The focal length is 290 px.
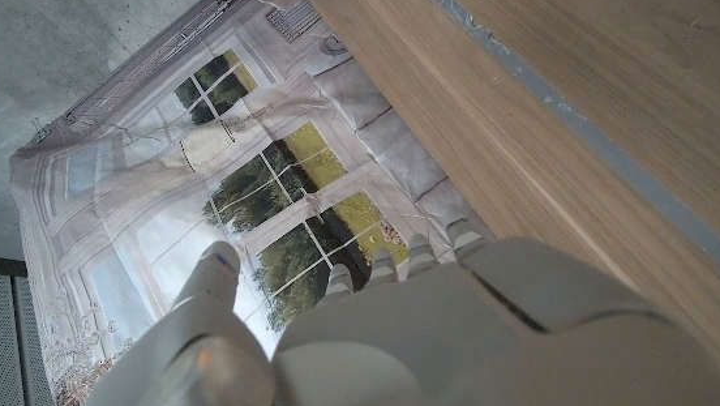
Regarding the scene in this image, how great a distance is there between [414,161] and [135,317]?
0.59 metres

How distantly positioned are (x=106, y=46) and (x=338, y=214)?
37.03 inches

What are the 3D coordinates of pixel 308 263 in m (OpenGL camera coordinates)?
(-0.086, -0.091, -0.467)

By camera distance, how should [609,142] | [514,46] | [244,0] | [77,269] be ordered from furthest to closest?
[244,0], [77,269], [514,46], [609,142]

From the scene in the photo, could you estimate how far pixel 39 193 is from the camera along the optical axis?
0.61 metres

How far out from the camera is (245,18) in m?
0.79

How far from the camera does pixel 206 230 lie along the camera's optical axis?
510mm

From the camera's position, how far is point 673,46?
0.643ft

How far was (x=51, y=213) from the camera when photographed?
0.58m

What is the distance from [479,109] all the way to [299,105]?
408 mm

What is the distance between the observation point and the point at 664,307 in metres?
0.30

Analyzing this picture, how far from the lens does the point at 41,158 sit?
27.09 inches

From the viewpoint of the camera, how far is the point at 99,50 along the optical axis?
839 mm

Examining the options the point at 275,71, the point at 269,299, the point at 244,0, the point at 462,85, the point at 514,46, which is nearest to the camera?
the point at 514,46

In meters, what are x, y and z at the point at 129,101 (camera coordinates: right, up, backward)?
(-0.644, 0.261, -0.759)

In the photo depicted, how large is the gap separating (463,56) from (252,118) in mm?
475

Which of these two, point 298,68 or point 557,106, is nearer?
point 557,106

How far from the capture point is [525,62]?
28.9cm

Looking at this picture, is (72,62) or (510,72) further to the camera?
(72,62)

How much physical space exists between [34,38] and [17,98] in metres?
0.20

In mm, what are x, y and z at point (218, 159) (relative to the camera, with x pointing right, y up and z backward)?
(-309, 85, -605)

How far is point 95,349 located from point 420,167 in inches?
26.99

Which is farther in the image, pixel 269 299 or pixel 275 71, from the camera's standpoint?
pixel 275 71
